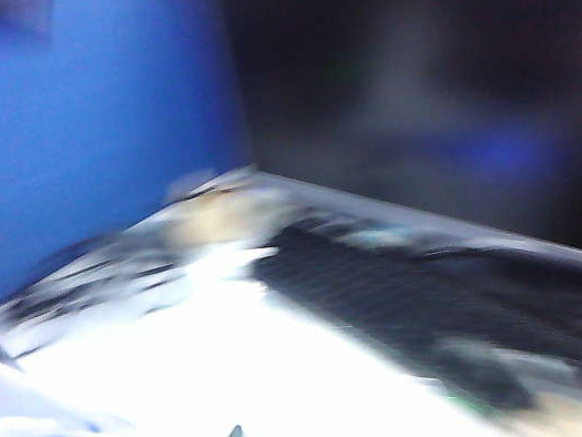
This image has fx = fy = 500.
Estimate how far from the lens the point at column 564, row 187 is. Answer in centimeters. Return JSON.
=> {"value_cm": 40.5}
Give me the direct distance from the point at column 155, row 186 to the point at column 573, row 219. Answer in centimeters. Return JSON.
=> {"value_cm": 62.7}
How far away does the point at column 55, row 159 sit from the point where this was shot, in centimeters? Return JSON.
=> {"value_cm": 69.7}
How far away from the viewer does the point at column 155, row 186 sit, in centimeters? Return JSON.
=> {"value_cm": 84.0}
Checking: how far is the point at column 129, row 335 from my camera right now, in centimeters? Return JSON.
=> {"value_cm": 61.3}
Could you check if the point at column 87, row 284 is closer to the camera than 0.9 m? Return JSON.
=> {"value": true}
